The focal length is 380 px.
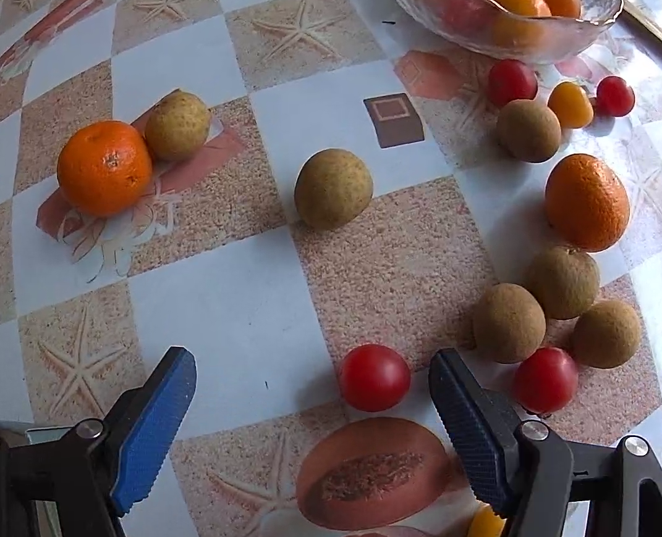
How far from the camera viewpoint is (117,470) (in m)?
0.062

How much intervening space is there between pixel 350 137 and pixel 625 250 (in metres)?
0.130

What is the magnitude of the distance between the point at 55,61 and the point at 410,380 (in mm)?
255

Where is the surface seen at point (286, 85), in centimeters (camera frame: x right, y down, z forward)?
(-1.8, -7.8, 14.9)

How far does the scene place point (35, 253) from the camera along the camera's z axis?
13.4 cm

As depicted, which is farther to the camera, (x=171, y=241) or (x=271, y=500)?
(x=171, y=241)

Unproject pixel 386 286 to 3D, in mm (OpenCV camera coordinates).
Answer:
(19, 6, 129)

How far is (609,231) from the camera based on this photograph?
0.106 metres

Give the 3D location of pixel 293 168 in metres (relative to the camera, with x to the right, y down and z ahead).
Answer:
(-0.014, -0.038, 0.140)

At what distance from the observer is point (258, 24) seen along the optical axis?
0.159 meters

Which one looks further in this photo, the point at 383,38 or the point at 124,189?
the point at 383,38

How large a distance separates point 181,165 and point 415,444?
0.136 meters

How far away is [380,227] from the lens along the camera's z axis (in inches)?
5.27

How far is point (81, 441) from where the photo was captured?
0.213 ft

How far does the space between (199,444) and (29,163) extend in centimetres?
15.9

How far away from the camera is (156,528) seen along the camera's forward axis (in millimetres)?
108

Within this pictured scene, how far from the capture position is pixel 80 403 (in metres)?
0.120

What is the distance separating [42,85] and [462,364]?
9.88 inches

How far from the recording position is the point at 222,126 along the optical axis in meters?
0.145

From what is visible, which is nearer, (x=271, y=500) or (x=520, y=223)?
(x=271, y=500)

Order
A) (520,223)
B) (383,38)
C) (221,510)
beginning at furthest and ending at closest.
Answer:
(383,38)
(520,223)
(221,510)

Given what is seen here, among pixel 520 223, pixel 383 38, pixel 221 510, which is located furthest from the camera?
pixel 383 38

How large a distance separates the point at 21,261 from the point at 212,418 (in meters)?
0.115
